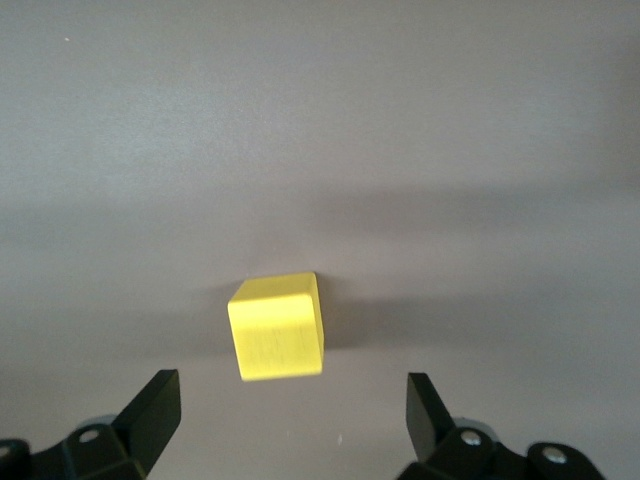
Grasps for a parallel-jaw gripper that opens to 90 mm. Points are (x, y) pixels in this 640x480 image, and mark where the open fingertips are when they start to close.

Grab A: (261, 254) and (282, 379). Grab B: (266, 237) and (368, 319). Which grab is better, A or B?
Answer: A

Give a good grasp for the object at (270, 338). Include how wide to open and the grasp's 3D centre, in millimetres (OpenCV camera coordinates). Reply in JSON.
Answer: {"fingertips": [[228, 324], [336, 312]], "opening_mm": 72, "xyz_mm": [-27, 51, 256]}

